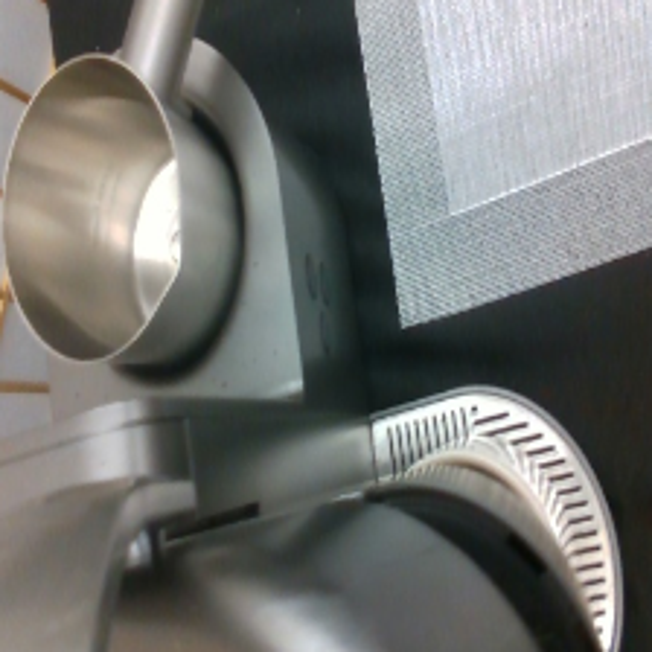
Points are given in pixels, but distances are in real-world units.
distance from point (1, 470) to point (461, 295) is roughly 29.6 cm
From point (406, 97) to point (440, 254) it is 7.4 cm.
Of point (502, 368) and point (1, 470), the one farther from the camera is point (502, 368).
Measured from the camera, point (461, 295) is 44.9 cm away.
